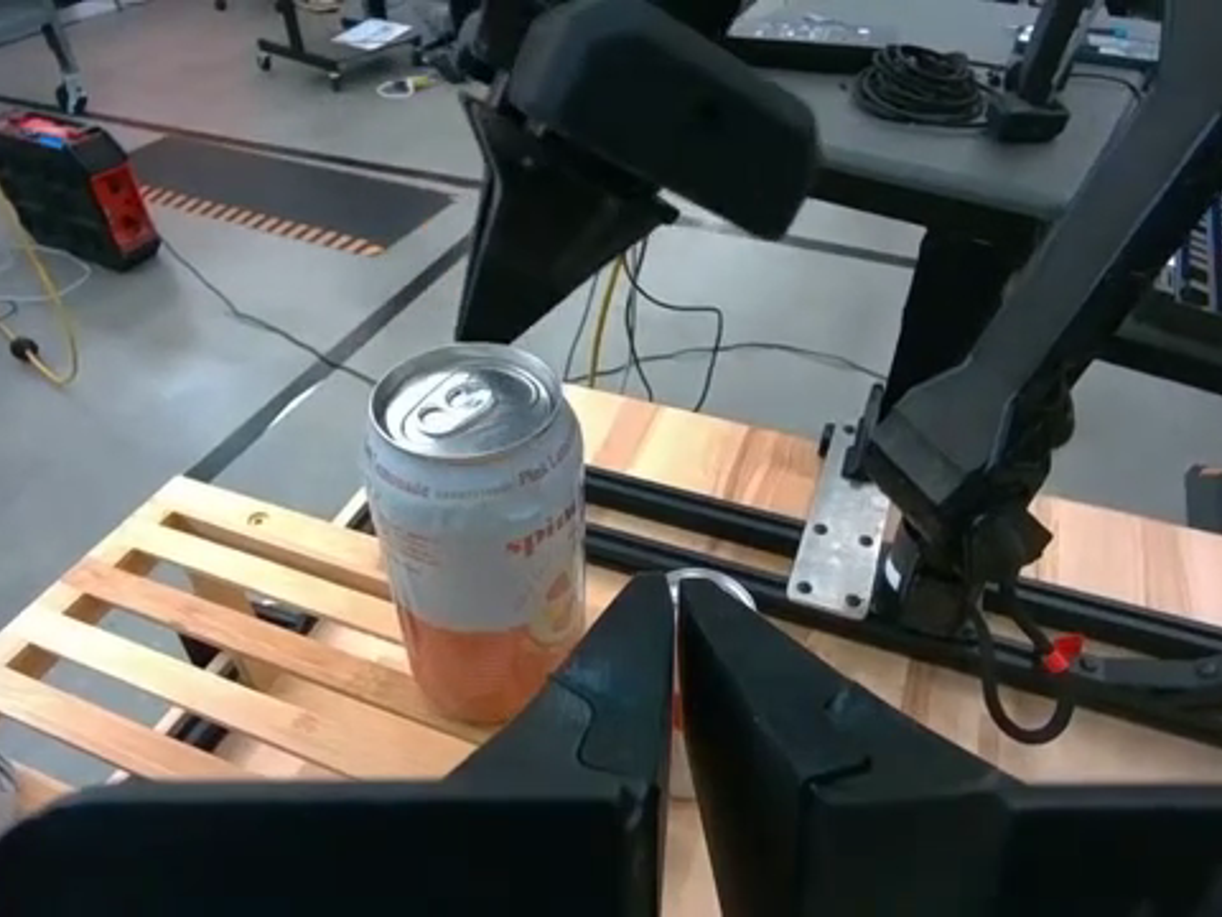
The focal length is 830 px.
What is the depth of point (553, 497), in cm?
23.1
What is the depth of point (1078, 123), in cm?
76.8
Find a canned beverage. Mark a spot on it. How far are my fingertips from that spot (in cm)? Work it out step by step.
Where the fingertips would meet: at (674, 610), depth ≈ 11.0 cm
Canned beverage: at (474, 447), depth ≈ 22.3 cm
Ahead = object depth - fingertip depth = 22.3 - 11.0 = 11.3 cm
Right of the fingertips ≈ -4.3 cm
Down from the fingertips ≈ -2.4 cm
Distance = √(ahead² + right² + down²) = √(11.3² + (-4.3)² + (-2.4)²) = 12.3 cm
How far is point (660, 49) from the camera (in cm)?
14.8
